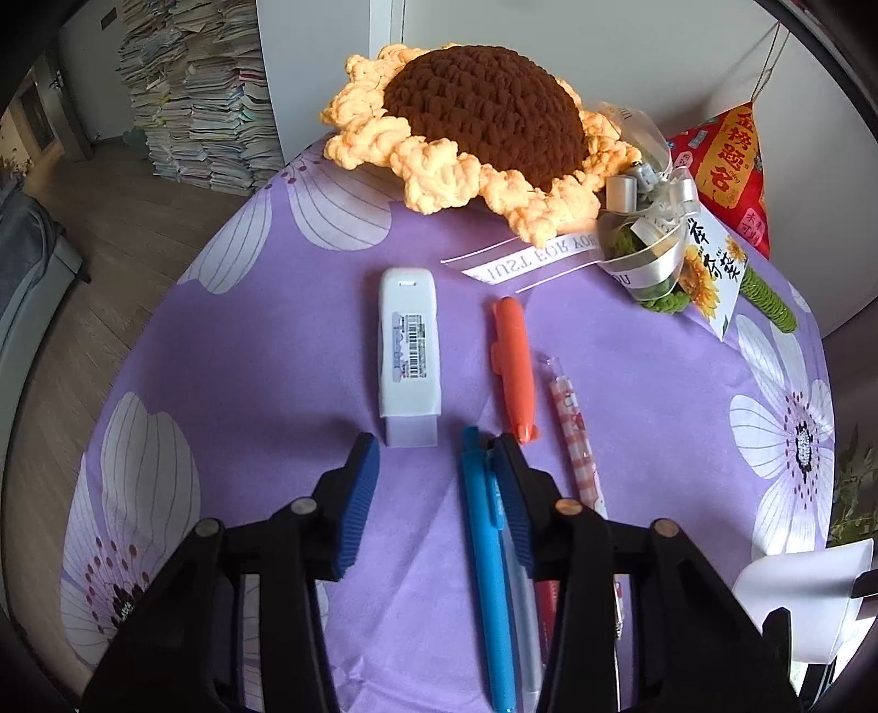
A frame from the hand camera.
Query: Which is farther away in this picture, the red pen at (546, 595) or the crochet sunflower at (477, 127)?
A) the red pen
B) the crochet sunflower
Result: B
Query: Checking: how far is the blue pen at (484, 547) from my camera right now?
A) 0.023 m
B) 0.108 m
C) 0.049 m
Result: B
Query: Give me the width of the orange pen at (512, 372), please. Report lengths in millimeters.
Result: 17 mm
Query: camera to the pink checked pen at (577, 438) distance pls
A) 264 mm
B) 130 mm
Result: B
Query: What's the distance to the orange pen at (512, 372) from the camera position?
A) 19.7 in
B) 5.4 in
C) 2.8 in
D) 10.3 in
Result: B
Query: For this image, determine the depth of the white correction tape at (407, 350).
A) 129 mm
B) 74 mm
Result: A
